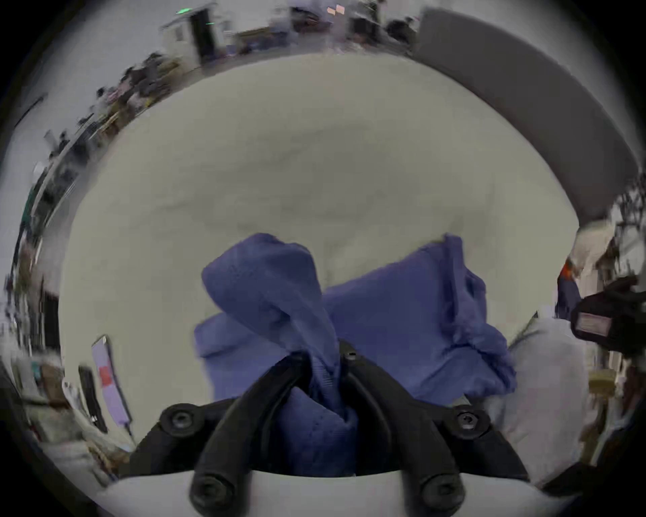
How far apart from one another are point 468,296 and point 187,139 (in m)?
0.645

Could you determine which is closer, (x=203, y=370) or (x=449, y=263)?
(x=203, y=370)

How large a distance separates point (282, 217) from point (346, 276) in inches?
4.48

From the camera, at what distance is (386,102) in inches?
14.80

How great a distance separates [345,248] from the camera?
9.12 inches

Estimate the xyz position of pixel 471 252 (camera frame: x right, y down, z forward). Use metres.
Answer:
(0.218, -0.009, 0.227)

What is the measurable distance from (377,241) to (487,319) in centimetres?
19.8

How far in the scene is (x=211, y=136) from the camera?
331mm

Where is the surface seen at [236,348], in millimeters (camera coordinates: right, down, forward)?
(-94, 96, 179)

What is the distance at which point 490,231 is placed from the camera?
0.241m

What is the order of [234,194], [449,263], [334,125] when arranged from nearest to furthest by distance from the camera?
[449,263]
[234,194]
[334,125]

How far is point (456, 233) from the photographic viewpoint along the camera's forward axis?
0.238 m

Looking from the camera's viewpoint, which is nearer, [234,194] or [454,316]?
[454,316]

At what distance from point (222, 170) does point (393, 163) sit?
296 mm

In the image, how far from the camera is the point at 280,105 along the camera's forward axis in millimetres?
366

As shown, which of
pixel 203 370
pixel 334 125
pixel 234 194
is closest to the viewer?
pixel 203 370

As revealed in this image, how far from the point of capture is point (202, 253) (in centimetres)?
22.9

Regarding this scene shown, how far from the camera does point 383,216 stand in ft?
0.812

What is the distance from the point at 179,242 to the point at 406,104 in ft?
2.007

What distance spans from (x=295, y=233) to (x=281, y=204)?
0.166 ft

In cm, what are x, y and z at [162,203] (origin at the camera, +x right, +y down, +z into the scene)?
(-30.1, -10.3, 26.5)

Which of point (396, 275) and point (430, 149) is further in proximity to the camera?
point (430, 149)

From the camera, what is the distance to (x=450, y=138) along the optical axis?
0.327 m
